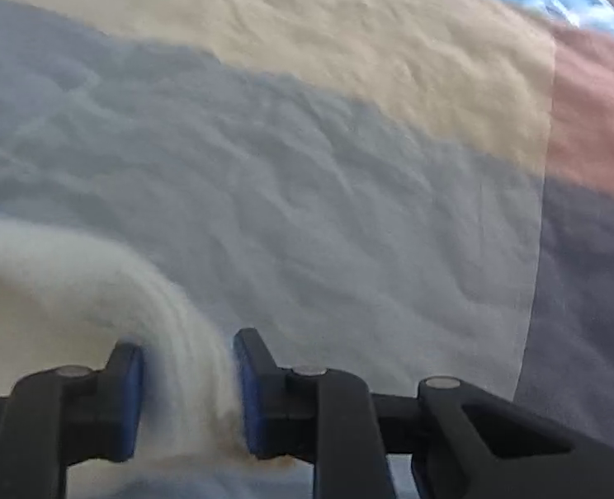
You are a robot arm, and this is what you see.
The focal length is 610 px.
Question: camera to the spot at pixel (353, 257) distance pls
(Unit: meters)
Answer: 0.233 m

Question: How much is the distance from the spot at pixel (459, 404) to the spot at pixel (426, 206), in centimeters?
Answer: 17.3 cm

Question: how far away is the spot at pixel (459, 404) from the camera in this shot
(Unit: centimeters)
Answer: 8.9 cm

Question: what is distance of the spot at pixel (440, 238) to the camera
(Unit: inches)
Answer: 9.6 in

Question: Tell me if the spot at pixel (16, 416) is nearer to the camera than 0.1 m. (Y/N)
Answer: Y

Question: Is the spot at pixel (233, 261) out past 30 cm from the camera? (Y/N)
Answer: N

